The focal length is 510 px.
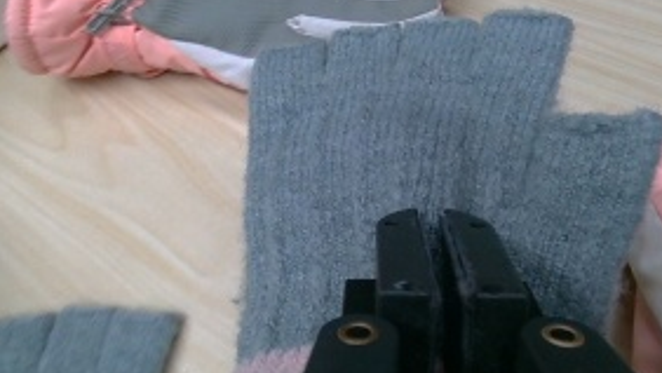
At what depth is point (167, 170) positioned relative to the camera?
24.2 cm

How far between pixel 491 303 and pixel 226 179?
17.7 centimetres

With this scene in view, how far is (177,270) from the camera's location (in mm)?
211

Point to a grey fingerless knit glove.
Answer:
[411,109]

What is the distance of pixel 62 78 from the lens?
294mm

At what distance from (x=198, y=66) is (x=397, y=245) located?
18.4 centimetres

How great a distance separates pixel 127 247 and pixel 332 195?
0.12 metres

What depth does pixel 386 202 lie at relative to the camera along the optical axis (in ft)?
0.45

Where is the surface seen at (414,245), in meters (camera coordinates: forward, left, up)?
(0.089, -0.015, -0.010)

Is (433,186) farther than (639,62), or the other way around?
(639,62)

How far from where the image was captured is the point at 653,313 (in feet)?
0.43

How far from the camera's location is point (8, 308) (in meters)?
0.22

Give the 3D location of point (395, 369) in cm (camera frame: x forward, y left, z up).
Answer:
(6.1, -0.8, -2.2)

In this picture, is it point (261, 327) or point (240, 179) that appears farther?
point (240, 179)

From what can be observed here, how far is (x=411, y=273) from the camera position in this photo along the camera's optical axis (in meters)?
0.08

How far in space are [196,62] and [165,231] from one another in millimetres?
79

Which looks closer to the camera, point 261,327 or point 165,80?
point 261,327

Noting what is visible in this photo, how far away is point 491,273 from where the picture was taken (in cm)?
7.6
